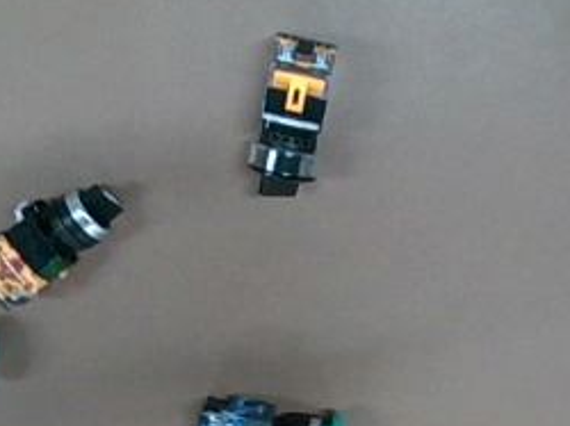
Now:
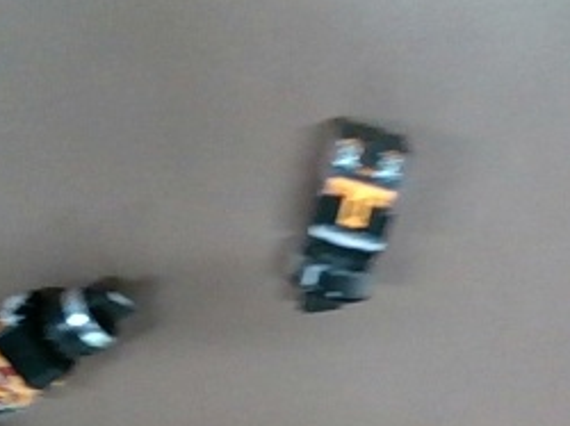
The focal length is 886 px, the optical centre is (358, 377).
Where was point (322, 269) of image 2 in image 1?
[276, 154]
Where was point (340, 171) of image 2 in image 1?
[283, 66]
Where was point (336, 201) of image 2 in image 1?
[282, 94]
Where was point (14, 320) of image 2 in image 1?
[24, 217]
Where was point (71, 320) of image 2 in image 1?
[72, 214]
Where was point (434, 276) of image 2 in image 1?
[373, 166]
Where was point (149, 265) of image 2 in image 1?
[135, 173]
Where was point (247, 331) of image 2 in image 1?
[220, 225]
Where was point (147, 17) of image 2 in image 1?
out of view
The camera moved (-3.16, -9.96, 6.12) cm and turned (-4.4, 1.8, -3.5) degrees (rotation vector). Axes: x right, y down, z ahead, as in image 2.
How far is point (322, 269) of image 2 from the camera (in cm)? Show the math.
In image 1: (276, 154)
Lens distortion: small
Without the rotation = (276, 154) rotated by (4.4, -1.8, 3.5) degrees = (262, 74)
Shift in y = 74 - 269 = -195 px
Pixels from centre = 74 - 377 = -303 px
Depth = (focal length × move down - pixels from centre × move ahead) / shift = (886 × (-9.96) - (-303) × 6.12) / (-195) = (-8824.56 - (-1854.36)) / (-195) = -6970.2 / (-195) = 35.7 cm
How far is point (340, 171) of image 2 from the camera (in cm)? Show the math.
In image 1: (283, 66)
Lens distortion: small
Without the rotation = (283, 66) rotated by (4.4, -1.8, 3.5) degrees = (274, -19)
Shift in y = -19 - 171 = -190 px
Pixels from centre = -19 - 377 = -396 px
Depth = (focal length × move down - pixels from centre × move ahead) / shift = (886 × (-9.96) - (-396) × 6.12) / (-190) = (-8824.56 - (-2423.52)) / (-190) = -6401.04 / (-190) = 33.7 cm
